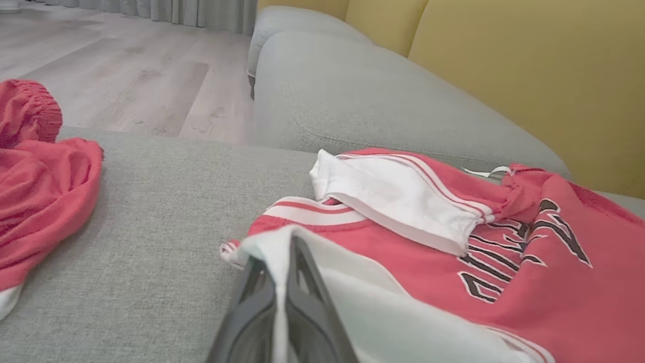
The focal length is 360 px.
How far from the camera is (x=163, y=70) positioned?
6.168 ft

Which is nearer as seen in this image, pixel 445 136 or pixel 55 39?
pixel 445 136

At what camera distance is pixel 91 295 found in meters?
0.17

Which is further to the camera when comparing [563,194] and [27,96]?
[563,194]

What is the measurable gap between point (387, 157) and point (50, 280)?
27.1 centimetres

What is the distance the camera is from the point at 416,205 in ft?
0.91

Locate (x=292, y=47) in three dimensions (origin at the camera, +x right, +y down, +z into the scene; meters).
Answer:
(-0.094, -0.408, 1.147)

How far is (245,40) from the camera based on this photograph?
311.7 cm

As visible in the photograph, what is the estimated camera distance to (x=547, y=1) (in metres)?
0.97

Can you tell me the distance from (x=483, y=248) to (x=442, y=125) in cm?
45.8

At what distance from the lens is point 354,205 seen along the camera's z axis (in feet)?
0.86

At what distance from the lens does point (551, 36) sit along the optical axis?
91.2cm

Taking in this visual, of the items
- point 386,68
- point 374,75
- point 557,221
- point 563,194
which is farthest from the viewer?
point 386,68

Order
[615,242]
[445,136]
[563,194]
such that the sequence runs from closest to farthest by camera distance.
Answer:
[615,242] → [563,194] → [445,136]

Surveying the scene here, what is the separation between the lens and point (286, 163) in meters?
0.36

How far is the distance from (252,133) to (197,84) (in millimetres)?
613

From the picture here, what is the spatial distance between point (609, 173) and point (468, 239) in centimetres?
62.7

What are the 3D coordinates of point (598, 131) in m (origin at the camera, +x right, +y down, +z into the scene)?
(0.521, -0.092, 0.747)

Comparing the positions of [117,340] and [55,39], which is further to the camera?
[55,39]

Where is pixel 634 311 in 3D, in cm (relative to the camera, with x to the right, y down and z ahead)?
(20.5, 8.5, 24.7)

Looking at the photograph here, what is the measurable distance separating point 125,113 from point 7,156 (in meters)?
1.24

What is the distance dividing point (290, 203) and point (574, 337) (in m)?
0.18

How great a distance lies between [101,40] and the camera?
86.38 inches
